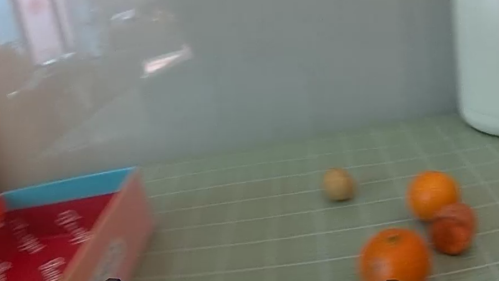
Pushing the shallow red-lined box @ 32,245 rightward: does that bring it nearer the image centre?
Yes
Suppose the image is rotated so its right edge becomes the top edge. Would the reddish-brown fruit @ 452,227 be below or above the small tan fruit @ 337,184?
Above
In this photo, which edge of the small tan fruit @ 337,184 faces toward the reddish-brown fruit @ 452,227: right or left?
Right
